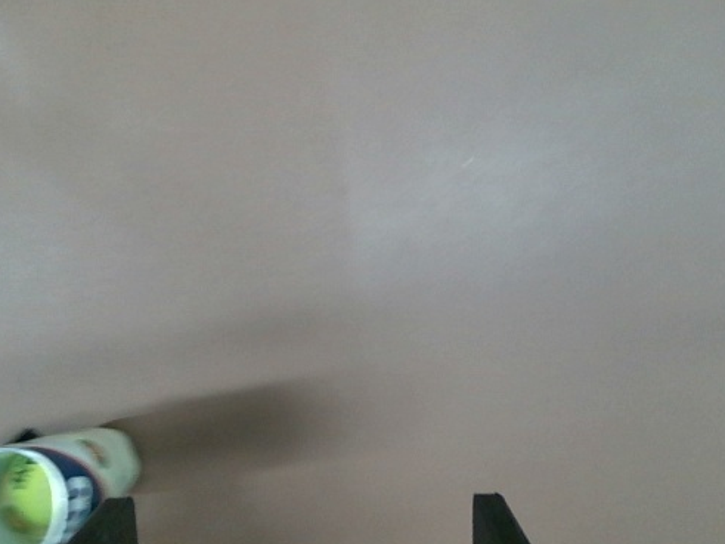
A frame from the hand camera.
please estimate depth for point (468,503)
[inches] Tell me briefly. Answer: The range from the camera to point (468,503) is 20.9 inches.
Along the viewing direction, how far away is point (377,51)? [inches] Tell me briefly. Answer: Along the camera's viewing axis, point (377,51) is 20.4 inches out.
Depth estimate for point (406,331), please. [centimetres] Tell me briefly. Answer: In this image, the depth of point (406,331) is roughly 52.5 centimetres.
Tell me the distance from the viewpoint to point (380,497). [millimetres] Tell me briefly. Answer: Seen from the camera, point (380,497) lies at a depth of 529 millimetres.
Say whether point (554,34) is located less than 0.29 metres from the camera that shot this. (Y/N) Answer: N.
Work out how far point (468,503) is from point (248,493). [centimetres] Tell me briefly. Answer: The distance from point (468,503) to point (248,493) is 20.8 centimetres.
